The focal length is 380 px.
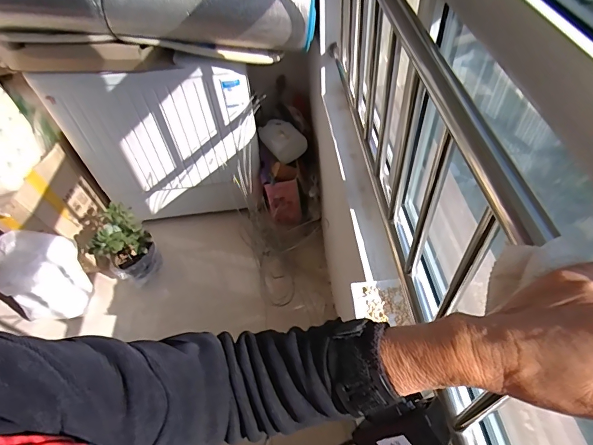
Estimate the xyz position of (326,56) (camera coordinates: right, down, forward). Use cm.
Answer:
(10.3, -56.1, 129.8)

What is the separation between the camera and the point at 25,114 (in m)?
1.407

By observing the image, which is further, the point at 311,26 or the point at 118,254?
the point at 118,254

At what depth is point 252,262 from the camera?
6.644ft

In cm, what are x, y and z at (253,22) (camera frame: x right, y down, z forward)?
(-12.5, -59.1, 115.1)

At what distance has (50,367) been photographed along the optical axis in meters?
0.204

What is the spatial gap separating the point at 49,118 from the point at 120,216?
0.402 m

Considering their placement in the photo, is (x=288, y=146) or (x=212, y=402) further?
(x=288, y=146)

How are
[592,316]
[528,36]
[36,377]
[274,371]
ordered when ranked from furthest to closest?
[528,36] → [274,371] → [592,316] → [36,377]

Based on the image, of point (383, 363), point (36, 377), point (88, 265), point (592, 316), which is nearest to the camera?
point (36, 377)

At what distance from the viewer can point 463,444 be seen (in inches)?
20.48

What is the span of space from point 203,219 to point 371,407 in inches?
67.35

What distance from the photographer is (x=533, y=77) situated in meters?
0.627

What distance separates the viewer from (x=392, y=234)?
30.37 inches

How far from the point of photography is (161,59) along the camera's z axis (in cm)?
124.3

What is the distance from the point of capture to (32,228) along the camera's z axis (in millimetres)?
1508

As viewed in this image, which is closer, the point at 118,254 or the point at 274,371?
the point at 274,371

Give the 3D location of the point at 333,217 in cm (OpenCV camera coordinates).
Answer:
(16.0, -1.9, 162.6)

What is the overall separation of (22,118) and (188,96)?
57.7 centimetres

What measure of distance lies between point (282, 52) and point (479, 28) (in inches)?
31.17

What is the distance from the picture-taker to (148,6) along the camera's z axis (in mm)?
1109

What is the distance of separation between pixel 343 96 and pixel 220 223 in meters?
0.946

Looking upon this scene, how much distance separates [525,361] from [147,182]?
5.359 feet
